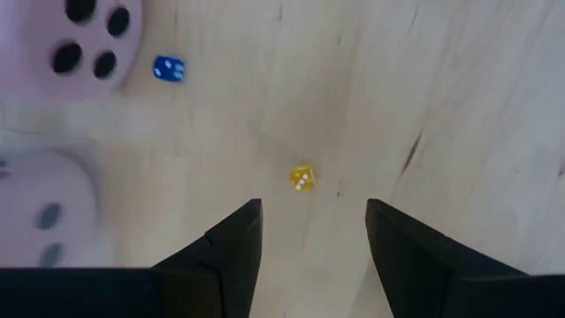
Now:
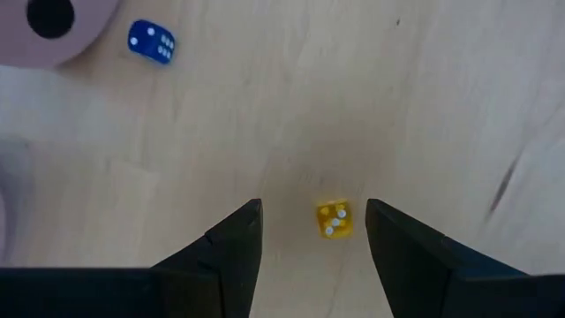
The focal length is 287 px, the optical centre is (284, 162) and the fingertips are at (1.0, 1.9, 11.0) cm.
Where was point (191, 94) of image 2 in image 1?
[200, 102]
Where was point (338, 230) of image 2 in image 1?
[304, 186]
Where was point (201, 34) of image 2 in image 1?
[202, 58]
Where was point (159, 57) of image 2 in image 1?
[175, 80]
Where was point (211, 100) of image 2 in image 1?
[214, 104]
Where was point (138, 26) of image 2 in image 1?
[158, 62]
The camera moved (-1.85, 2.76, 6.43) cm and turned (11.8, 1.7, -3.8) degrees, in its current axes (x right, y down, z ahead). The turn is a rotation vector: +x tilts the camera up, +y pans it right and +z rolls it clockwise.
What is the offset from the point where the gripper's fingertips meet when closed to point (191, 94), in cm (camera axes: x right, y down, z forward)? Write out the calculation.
Same point in image 1: (200, 102)
Lens distortion: small
With the camera's turn undone = (200, 102) rotated by (-11.8, -1.7, 3.8) degrees = (195, 156)
Disparity in y = 156 - 94 = 62 px
Pixels from centre = 156 - 162 = -6 px
Depth = (focal length * move down - pixels from centre * move ahead) / disparity = (287 * 2.76 - (-6) * 6.43) / 62 = (792.12 - (-38.58)) / 62 = 830.7 / 62 = 13.4 cm
Right of the camera = (x - centre x) * depth / focal length = (191 - 284) * 13.4 / 287 = -4.3 cm
Down from the camera = (y - centre y) * depth / focal length = (94 - 162) * 13.4 / 287 = -3.2 cm
Offset = (right, down, depth) - fingertips = (-4.3, -3.2, 13.4) - (1.0, 1.9, 11.0) = (-5.3, -5.1, 2.4) cm
Would closing now pinch that exact spot? no
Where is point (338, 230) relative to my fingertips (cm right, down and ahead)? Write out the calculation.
Same point in image 1: (304, 186)
Lens distortion: small
With the camera's turn undone = (304, 186) rotated by (-11.8, -1.7, 3.8) degrees = (292, 248)
Disparity in x = 292 - 338 = -46 px
Pixels from centre = 292 - 284 = 8 px
Depth = (focal length * move right - pixels from centre * move ahead) / disparity = (287 * (-1.85) - 8 * 6.43) / (-46) = (-530.95 - 51.44) / (-46) = -582.39 / (-46) = 12.7 cm
Right of the camera = (x - centre x) * depth / focal length = (338 - 284) * 12.7 / 287 = 2.4 cm
Down from the camera = (y - centre y) * depth / focal length = (230 - 162) * 12.7 / 287 = 3.0 cm
Offset = (right, down, depth) - fingertips = (2.4, 3.0, 12.7) - (1.0, 1.9, 11.0) = (1.4, 1.1, 1.7) cm
Would closing now pinch that exact spot? maybe
